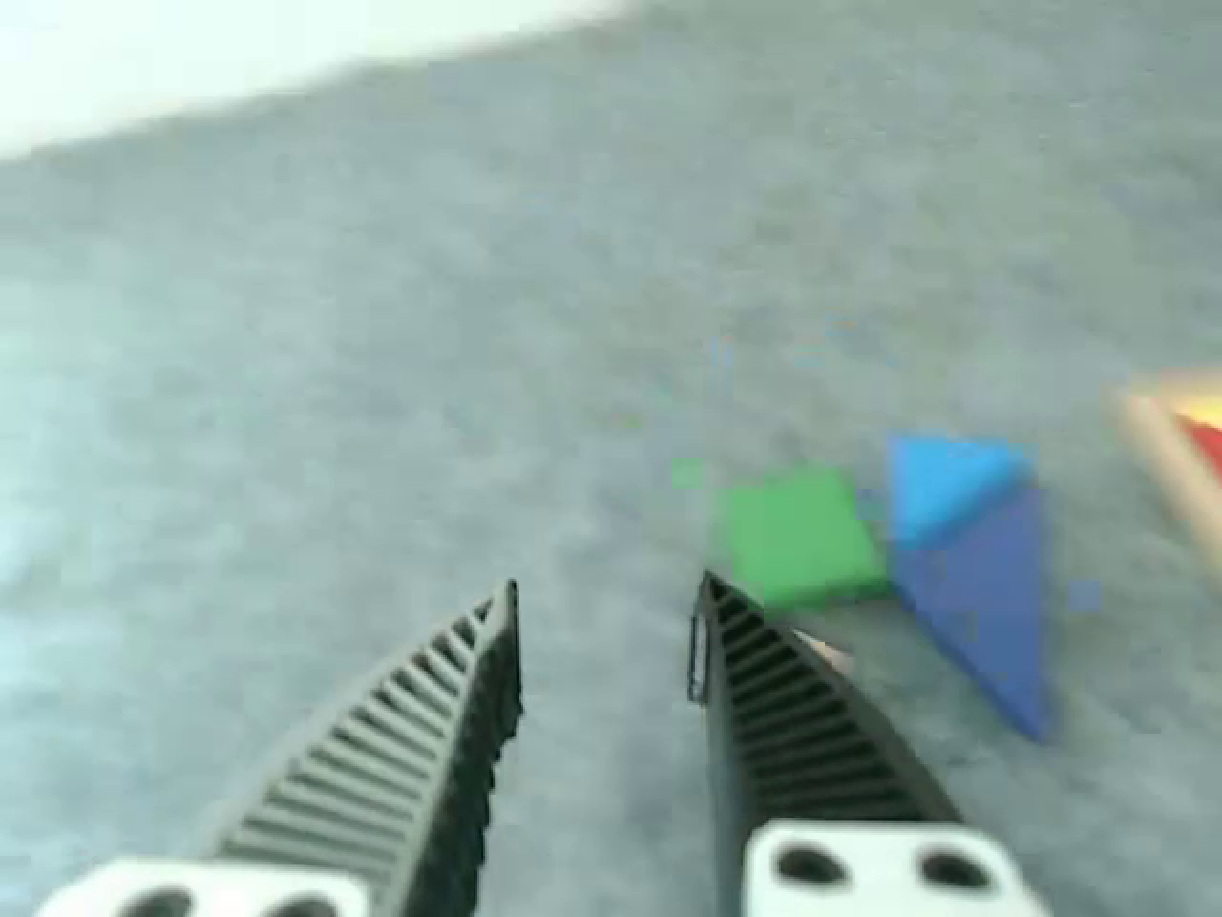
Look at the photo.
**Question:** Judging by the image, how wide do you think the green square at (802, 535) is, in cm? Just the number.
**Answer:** 3.3

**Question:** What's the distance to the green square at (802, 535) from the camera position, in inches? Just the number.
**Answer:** 8.2

